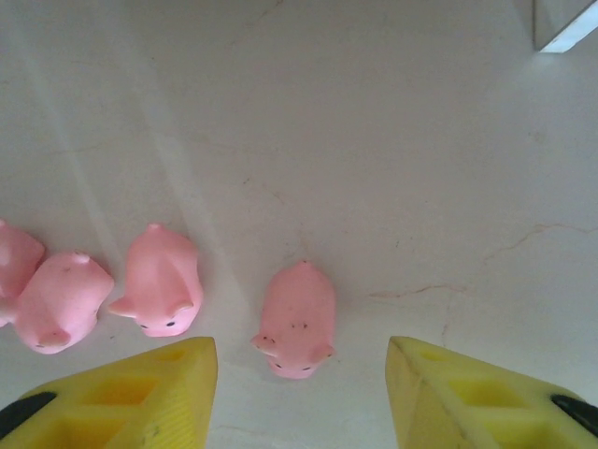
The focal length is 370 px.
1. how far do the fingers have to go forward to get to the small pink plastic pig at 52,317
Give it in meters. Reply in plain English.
0.046 metres ahead.
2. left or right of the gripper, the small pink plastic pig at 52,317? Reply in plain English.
Left for the small pink plastic pig at 52,317.
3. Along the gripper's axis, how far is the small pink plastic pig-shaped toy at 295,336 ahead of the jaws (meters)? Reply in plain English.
Around 0.039 metres to go.
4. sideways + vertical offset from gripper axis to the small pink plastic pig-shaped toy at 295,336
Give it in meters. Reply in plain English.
It's 0.002 metres to the left and 0.030 metres down in the gripper's frame.
